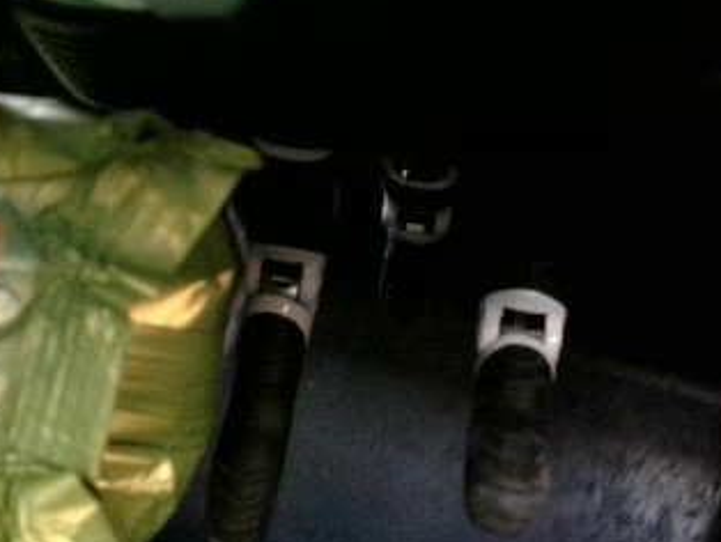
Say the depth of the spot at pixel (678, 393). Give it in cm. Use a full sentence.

From the viewpoint of this photo, the spot at pixel (678, 393) is 32 centimeters away.

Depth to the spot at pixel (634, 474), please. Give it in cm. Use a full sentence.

The distance between the lens and the spot at pixel (634, 474) is 31 centimeters.

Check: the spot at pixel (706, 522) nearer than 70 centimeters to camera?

Yep

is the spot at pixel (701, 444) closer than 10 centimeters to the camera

Nope

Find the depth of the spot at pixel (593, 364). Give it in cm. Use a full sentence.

Looking through the camera, the spot at pixel (593, 364) is about 34 centimeters away.

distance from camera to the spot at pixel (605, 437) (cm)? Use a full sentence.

The range from the camera to the spot at pixel (605, 437) is 32 centimeters.

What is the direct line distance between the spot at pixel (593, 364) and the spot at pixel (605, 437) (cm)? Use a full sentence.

The spot at pixel (593, 364) and the spot at pixel (605, 437) sit about 3 centimeters from each other.

